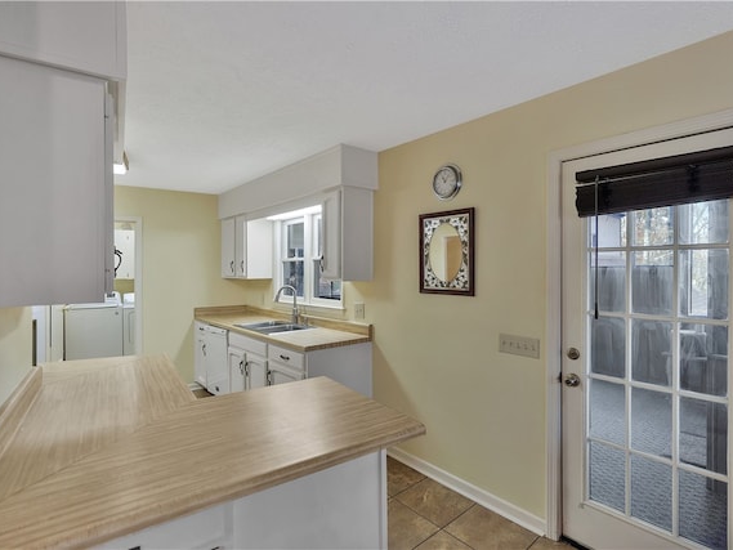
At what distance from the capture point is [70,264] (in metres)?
1.09

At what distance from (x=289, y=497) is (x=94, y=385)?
4.10 feet

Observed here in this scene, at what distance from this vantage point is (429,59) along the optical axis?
1676mm

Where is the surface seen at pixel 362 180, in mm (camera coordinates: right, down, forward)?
(-27, -727, 2962)

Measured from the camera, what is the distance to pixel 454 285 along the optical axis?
2.46 meters

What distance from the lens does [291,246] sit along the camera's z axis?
428 cm

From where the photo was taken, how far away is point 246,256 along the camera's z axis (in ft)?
14.1

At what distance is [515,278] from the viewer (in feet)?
7.07

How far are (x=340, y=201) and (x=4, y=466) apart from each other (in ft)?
7.56

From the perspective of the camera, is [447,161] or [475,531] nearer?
[475,531]

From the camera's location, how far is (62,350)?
4592mm

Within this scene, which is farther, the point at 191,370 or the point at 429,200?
the point at 191,370

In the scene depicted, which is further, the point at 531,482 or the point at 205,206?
the point at 205,206

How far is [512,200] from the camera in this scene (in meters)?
2.17

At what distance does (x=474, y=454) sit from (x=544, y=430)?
0.52m

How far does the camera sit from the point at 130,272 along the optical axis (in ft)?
16.8

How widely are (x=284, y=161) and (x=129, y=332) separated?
327 centimetres

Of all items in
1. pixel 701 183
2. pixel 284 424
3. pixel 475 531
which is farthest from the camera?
pixel 475 531

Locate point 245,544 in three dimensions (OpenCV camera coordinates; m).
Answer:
(-0.32, 0.72, 1.04)

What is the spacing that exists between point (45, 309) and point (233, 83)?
3.70m

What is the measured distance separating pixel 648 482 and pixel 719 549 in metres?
0.30

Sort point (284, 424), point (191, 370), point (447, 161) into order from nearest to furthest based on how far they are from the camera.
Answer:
point (284, 424)
point (447, 161)
point (191, 370)

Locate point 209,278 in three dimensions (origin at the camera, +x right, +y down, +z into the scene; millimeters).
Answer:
(-1926, 46, 4763)
